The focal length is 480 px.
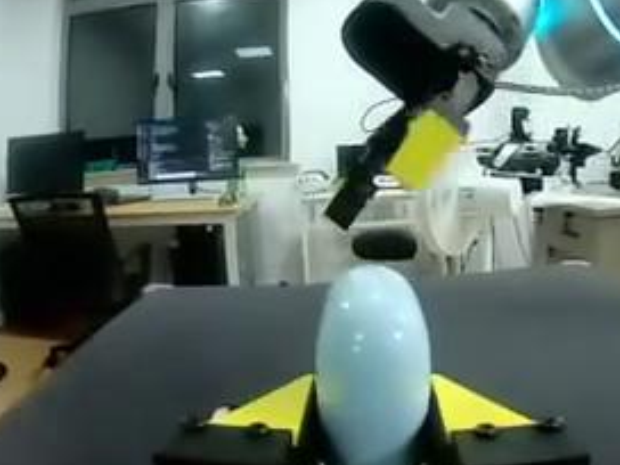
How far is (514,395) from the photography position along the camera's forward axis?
1.079 ft

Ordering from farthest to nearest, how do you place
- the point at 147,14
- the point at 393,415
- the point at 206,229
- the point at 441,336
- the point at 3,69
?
the point at 147,14, the point at 3,69, the point at 206,229, the point at 441,336, the point at 393,415

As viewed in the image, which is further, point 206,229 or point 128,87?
point 128,87

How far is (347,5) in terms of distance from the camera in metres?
2.685

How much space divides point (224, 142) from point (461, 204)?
1.535 m

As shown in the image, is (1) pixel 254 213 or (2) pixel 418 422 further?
(1) pixel 254 213

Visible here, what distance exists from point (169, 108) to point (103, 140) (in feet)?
1.740

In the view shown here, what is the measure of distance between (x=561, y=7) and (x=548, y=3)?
1.5cm

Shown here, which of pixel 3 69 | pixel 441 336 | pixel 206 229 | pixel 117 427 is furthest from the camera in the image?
pixel 3 69

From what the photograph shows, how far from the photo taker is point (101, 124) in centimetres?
299.7

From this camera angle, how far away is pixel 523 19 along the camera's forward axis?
333mm

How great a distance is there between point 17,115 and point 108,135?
667 mm

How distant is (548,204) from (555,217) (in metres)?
0.152

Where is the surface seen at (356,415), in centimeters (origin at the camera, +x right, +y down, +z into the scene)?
(0.9, 4.1, 10.1)

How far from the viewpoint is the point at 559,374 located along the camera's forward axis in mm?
349

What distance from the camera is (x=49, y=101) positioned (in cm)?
294.0

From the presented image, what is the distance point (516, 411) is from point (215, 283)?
6.711ft

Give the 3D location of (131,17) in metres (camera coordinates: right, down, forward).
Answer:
(-1.259, -1.426, 2.877)

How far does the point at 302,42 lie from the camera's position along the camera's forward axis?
2747mm

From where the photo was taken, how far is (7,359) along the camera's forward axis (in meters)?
2.094

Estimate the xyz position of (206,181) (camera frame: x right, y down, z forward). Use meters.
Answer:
(-0.544, -0.261, 2.458)

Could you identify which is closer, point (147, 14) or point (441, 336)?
point (441, 336)

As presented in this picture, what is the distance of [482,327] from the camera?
480 millimetres
